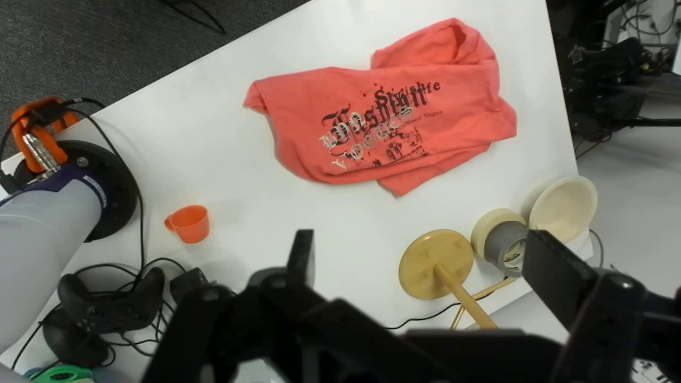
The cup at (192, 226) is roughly 56 millimetres across.
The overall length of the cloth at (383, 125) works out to 399 millimetres.
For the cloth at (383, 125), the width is 235 millimetres.
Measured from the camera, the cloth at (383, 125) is 656 millimetres away.
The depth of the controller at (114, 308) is 639 millimetres.
